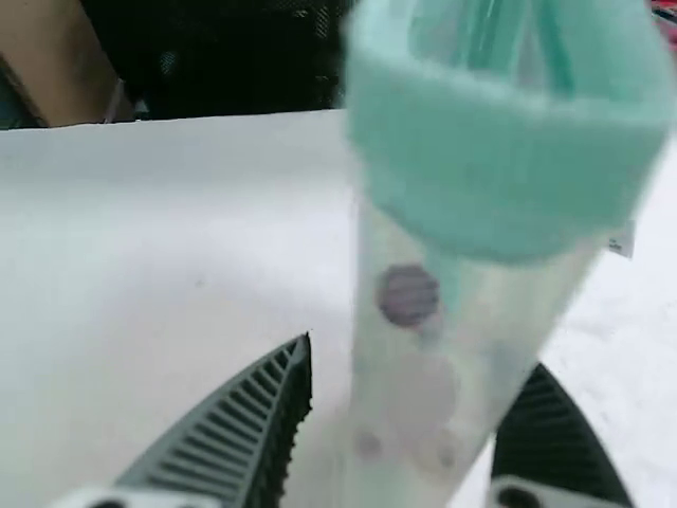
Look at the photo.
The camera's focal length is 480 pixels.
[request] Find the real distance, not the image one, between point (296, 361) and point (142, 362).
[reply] Approximately 17 cm
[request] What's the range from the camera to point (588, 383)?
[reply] Approximately 26 cm
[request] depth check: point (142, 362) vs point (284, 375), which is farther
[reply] Point (142, 362)
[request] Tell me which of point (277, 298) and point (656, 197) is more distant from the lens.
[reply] Point (656, 197)
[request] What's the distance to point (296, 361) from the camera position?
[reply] Approximately 13 cm
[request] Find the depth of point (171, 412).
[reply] Approximately 25 cm
